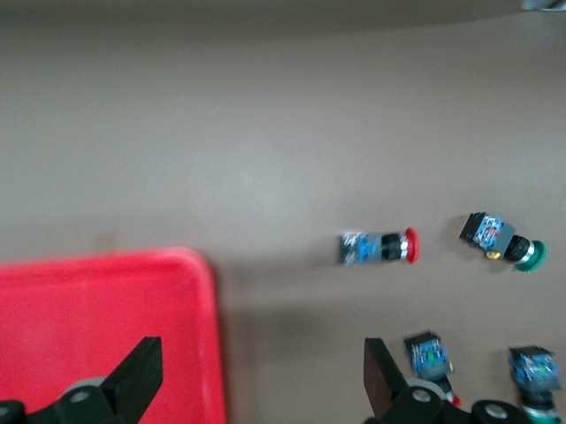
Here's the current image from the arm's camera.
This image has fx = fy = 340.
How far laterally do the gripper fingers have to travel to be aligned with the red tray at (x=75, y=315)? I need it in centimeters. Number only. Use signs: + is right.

-21

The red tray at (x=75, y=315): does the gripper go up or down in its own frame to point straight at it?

down

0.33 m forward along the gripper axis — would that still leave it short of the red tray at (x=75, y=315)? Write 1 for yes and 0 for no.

0

